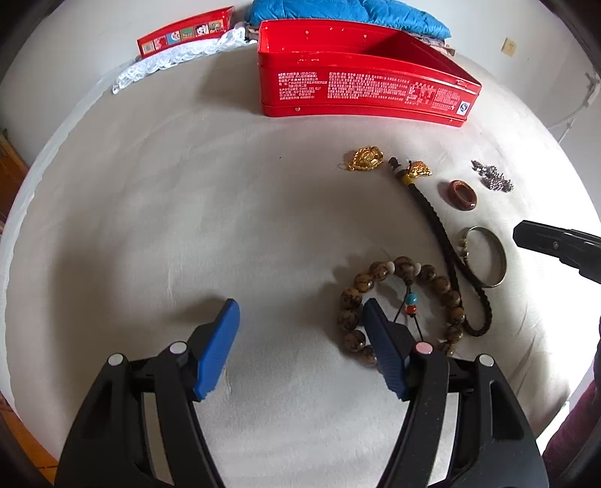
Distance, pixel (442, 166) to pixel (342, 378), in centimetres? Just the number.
18.9
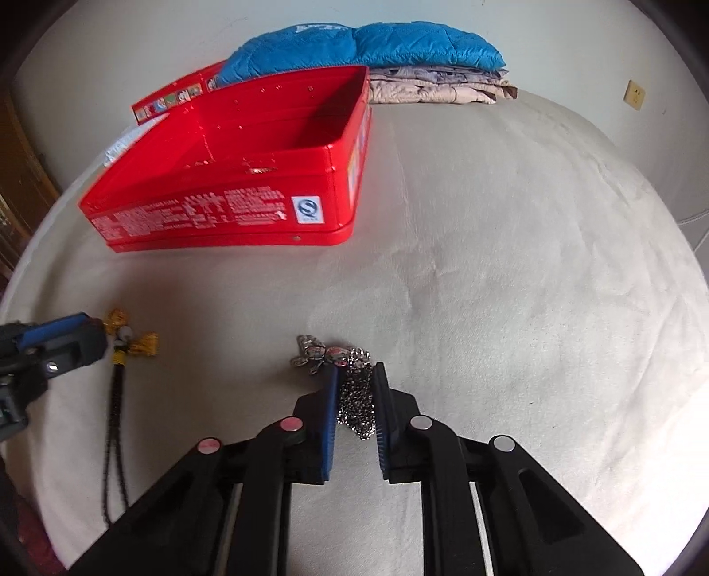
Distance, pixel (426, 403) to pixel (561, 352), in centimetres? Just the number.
8.8
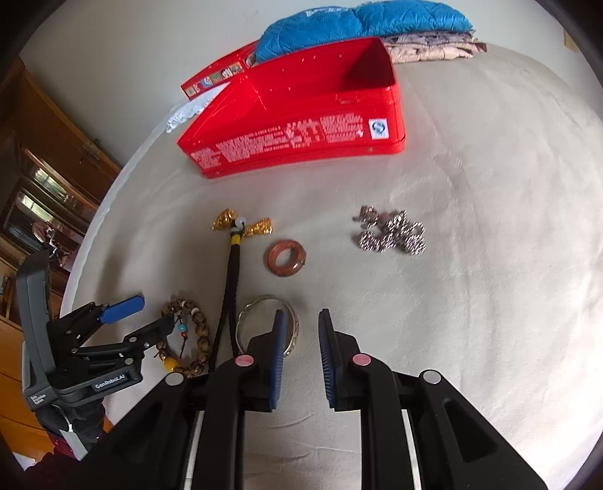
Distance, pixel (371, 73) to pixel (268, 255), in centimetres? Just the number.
33.7
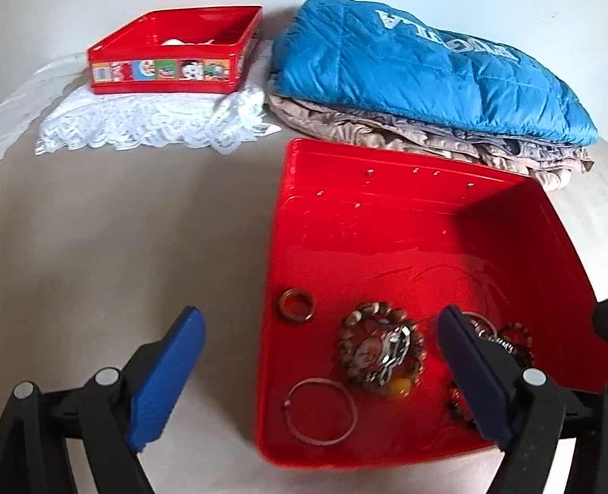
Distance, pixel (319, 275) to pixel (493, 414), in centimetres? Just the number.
19.9
